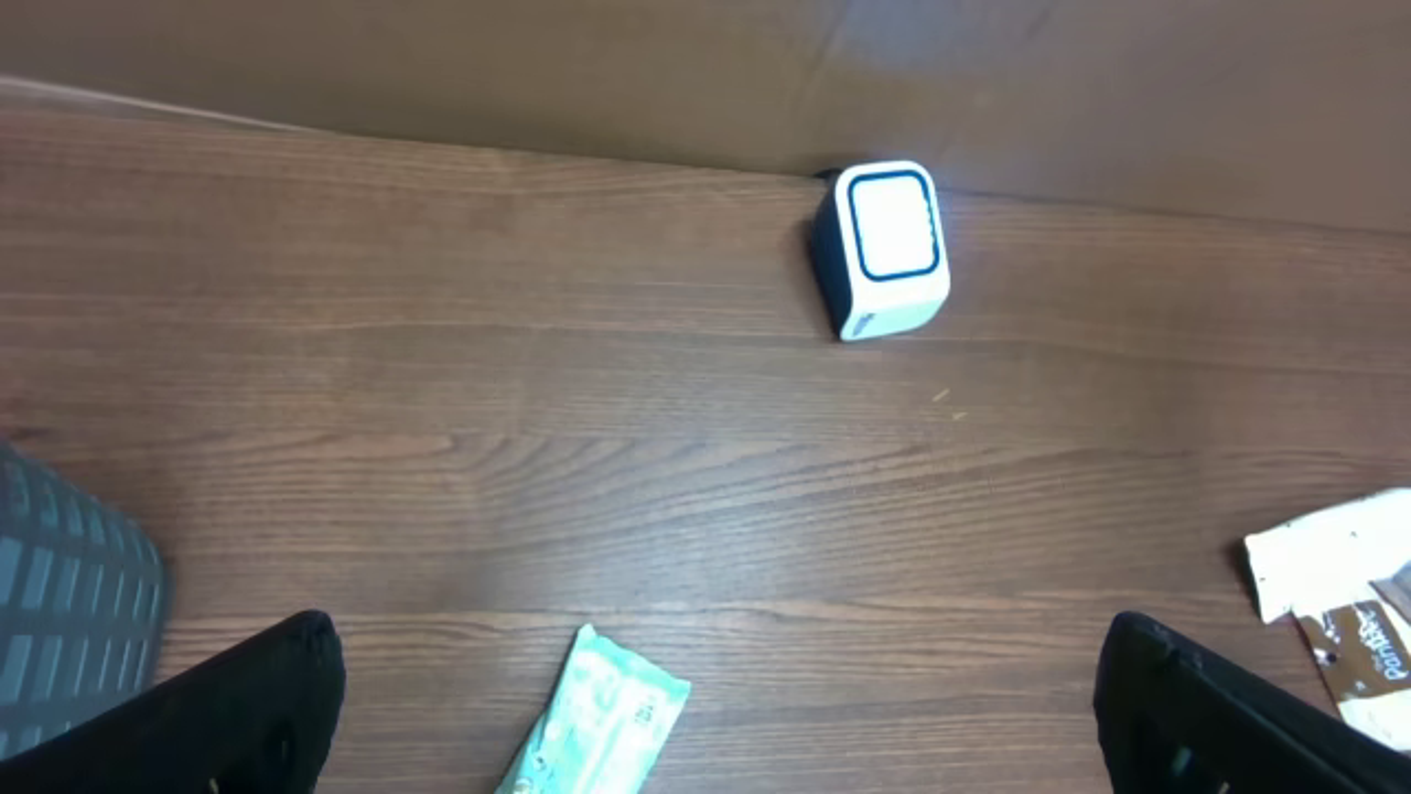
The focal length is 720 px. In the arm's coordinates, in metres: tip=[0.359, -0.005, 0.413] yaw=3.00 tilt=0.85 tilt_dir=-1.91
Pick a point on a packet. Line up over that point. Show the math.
Packet: at (600, 731)
Spot straight below the gripper: (569, 671)
Offset right in the picture ≈ 0.022 m
Offset up in the picture ≈ -0.035 m
Picture right, in the arm's axes = (cos(yaw), sin(yaw)) = (cos(3.00), sin(3.00)) = (-0.990, 0.141)
Picture up, in the arm's axes = (-sin(yaw), cos(yaw)) = (-0.141, -0.990)
Move = offset right × picture right + offset up × picture up = 0.022 × (-0.990, 0.141) + (-0.035) × (-0.141, -0.990) = (-0.017, 0.038) m
Goal = tip + move = (0.359, -0.005) + (-0.017, 0.038) = (0.342, 0.033) m
Distance to move = √((-0.017)² + 0.038²) = 0.042 m
Lined up already (within 0.02 m)? 0.042 ≥ 0.02, so no
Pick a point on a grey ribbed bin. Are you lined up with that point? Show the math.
Grey ribbed bin: at (80, 563)
Spot straight below the gripper: (569, 671)
Offset right in the picture ≈ -0.240 m
Offset up in the picture ≈ 0.046 m
Picture right, in the arm's axes = (cos(yaw), sin(yaw)) = (cos(3.00), sin(3.00)) = (-0.990, 0.141)
Picture up, in the arm's axes = (-sin(yaw), cos(yaw)) = (-0.141, -0.990)
Move = offset right × picture right + offset up × picture up = -0.240 × (-0.990, 0.141) + 0.046 × (-0.141, -0.990) = (0.231, -0.079) m
Goal = tip + move = (0.359, -0.005) + (0.231, -0.079) = (0.590, -0.084) m
Distance to move = √(0.231² + (-0.079)²) = 0.244 m
Lined up (within 0.02 m)? 0.244 ≥ 0.02, so no
